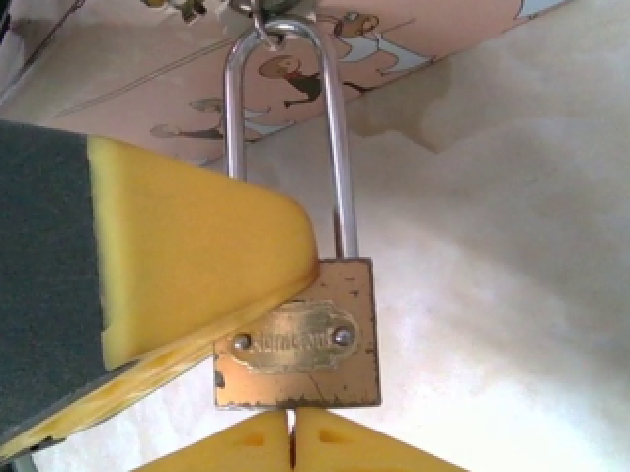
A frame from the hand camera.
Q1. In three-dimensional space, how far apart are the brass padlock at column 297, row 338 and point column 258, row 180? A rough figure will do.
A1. The real-world distance between the brass padlock at column 297, row 338 and point column 258, row 180 is approximately 11 centimetres.

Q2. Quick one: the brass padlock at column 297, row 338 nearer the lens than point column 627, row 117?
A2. yes

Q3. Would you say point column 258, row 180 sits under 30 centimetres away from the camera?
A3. yes

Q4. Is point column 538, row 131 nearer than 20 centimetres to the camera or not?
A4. yes

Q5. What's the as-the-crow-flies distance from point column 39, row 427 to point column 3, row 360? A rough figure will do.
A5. The real-world distance between point column 39, row 427 and point column 3, row 360 is approximately 1 centimetre.

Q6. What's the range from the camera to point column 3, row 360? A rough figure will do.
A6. The estimated depth of point column 3, row 360 from the camera is 7 centimetres.

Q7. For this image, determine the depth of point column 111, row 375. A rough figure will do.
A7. Along the camera's viewing axis, point column 111, row 375 is 7 centimetres out.

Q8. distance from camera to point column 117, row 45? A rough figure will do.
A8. The distance from the camera to point column 117, row 45 is 12 centimetres.

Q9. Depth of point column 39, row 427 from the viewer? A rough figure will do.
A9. Point column 39, row 427 appears at a camera distance of 8 centimetres.

